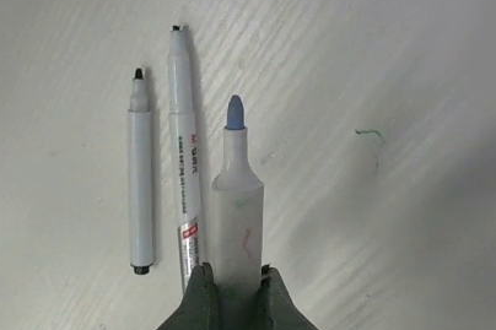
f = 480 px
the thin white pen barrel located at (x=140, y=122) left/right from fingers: left by 4.0 cm
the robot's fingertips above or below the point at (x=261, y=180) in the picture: below
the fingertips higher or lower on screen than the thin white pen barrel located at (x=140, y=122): lower
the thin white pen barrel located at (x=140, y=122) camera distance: 18.7 cm
